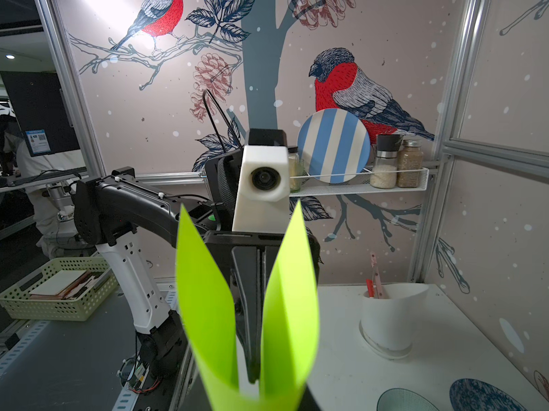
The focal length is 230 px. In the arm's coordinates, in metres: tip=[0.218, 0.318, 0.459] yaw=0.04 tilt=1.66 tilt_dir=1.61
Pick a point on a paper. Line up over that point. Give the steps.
Paper: pixel (291, 311)
Where the gripper would land: below the picture
Gap right in the picture ≈ 0.014 m
Gap up in the picture ≈ -0.013 m (as if seen from straight overhead; perspective puts the point's pixel above the landing spot)
Picture right, in the arm's axes = (cos(yaw), sin(yaw)) = (cos(0.04), sin(0.04)) = (0.999, 0.040)
Picture up, in the arm's axes = (-sin(yaw), cos(yaw)) = (-0.040, 0.999)
Move = gap right × picture right + gap up × picture up = 0.014 × (0.999, 0.040) + (-0.013) × (-0.040, 0.999) = (0.015, -0.012) m
New position = tip + move = (0.218, 0.318) + (0.015, -0.012) = (0.233, 0.306) m
Distance to move = √(0.015² + (-0.012)²) = 0.019 m
Lined up already (within 0.02 m)? 0.019 < 0.02, so yes
